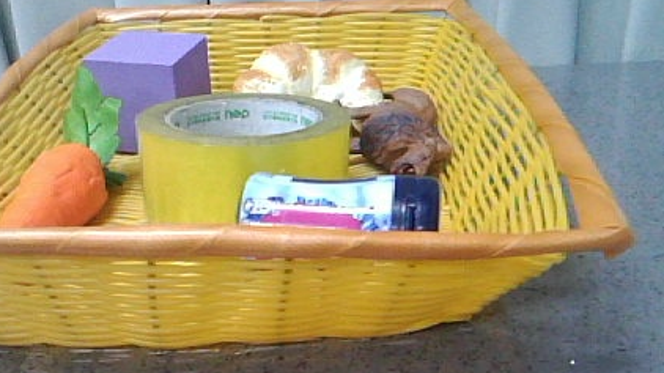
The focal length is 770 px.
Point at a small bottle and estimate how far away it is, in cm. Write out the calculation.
Position in the image: (337, 202)
Edge pixels: (241, 202), (439, 204)
Apparent size = sqrt((439 - 241)**2 + (204 - 202)**2) = 198 px
True size ~ 7.7 cm
Depth = focal length * true size / apparent size = 770 * 7.7 / 198 = 29.9 cm
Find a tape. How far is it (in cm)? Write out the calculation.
Position in the image: (243, 156)
Edge pixels: (142, 162), (348, 150)
Apparent size = sqrt((348 - 142)**2 + (162 - 150)**2) = 206 px
True size ~ 10.1 cm
Depth = focal length * true size / apparent size = 770 * 10.1 / 206 = 37.8 cm
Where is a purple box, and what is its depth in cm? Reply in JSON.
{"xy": [148, 74], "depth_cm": 46.6}
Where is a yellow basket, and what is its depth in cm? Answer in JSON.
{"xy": [210, 290], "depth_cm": 26.4}
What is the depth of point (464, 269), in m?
0.255
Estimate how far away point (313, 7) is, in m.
0.578
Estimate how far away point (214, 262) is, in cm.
25.1
